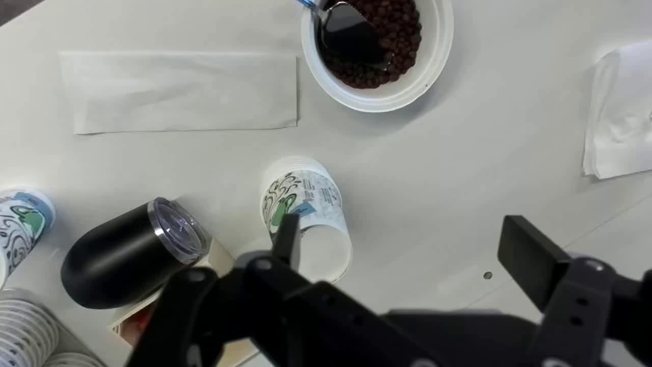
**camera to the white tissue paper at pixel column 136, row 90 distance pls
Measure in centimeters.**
39.4 cm

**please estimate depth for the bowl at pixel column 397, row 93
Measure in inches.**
15.9 in

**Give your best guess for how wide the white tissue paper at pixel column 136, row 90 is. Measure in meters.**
0.081 m

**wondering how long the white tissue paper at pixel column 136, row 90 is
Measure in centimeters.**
23.6 cm

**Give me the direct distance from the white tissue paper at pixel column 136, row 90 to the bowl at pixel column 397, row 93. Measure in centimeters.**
27.6 cm

